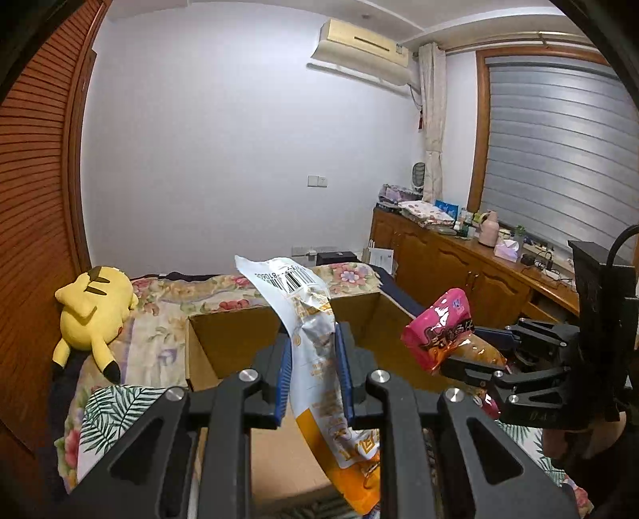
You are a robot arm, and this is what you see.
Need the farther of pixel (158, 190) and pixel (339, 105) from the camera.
pixel (339, 105)
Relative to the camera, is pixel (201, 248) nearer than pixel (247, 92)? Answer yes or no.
no
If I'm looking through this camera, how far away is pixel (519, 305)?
0.99m
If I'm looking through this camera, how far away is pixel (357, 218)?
2.23m
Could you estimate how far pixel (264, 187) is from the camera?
1.80m
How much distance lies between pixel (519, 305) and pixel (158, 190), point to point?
2.45m
